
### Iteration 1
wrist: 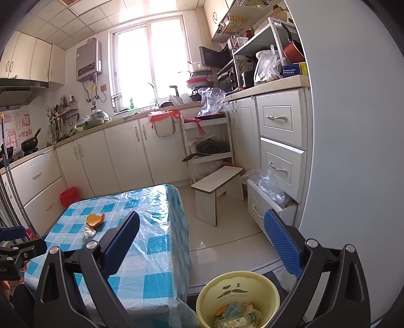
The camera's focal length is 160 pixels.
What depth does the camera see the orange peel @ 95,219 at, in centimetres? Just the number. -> 39.6
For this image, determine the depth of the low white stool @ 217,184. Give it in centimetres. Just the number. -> 92.5

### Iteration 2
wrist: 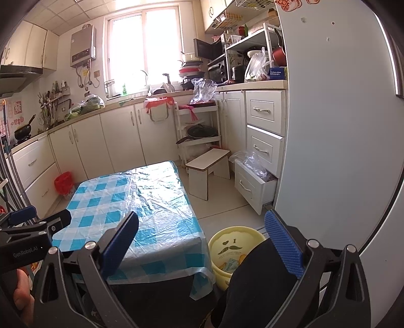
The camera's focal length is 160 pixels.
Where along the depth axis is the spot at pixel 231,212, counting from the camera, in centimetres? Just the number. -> 99.0
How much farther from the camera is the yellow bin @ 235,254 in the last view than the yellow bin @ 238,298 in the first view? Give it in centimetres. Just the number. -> 19.8
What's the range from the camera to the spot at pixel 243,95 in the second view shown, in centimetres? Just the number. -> 86.6
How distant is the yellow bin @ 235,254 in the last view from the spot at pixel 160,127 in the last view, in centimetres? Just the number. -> 127.0
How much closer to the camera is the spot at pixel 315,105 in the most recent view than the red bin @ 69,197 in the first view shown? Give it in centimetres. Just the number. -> 84.4
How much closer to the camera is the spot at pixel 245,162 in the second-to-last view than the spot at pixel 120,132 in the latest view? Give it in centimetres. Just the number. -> 29.7
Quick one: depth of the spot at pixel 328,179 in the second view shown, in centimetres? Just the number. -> 31.1
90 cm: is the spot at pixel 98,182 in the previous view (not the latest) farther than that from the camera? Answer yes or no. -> yes
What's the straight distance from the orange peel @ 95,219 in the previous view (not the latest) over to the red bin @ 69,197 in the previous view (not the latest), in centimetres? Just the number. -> 125.9
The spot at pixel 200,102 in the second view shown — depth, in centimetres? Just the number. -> 123.1
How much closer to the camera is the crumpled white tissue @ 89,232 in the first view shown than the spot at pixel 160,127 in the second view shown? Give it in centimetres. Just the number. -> 111.0
